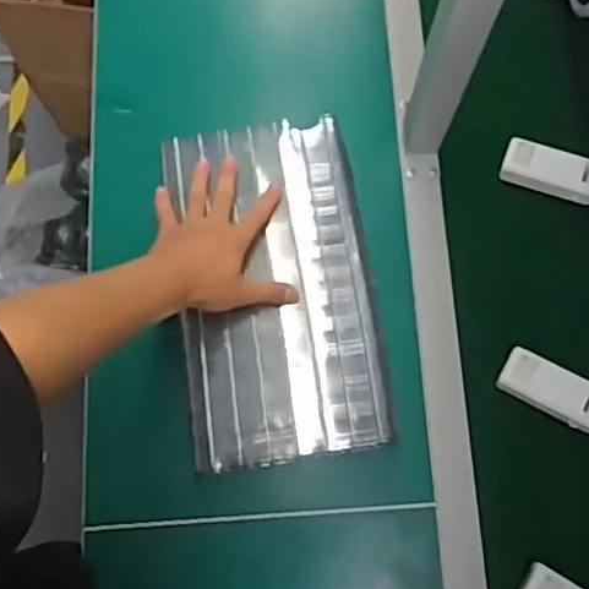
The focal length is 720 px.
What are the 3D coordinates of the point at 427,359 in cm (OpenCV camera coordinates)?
(14.1, 6.8, 75.0)

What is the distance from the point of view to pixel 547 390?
715 millimetres

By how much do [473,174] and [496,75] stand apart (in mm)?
121

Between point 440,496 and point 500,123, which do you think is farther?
point 500,123

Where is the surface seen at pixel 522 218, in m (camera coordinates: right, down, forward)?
(0.254, -0.084, 0.791)

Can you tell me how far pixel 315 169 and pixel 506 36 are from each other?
30.9cm

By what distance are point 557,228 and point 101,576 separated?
1.933 feet

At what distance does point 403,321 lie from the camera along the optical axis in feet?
2.518

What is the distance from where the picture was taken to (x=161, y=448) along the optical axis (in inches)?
28.81

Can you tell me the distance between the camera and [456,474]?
0.717 metres

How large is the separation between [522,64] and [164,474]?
59.6 cm

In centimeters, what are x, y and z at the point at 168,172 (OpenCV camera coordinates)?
(-12.4, -12.2, 72.1)

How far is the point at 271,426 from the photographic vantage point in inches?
26.56

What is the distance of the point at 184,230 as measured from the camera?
670 millimetres

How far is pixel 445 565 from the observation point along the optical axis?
699mm

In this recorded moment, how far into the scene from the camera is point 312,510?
0.727 metres

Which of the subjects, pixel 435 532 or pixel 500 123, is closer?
pixel 435 532

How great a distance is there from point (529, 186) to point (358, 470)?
35.9cm

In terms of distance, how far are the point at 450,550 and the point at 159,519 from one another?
0.285m

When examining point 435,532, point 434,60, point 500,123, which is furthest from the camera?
point 500,123

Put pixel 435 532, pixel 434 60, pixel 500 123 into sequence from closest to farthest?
pixel 434 60, pixel 435 532, pixel 500 123

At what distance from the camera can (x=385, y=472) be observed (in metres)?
0.722
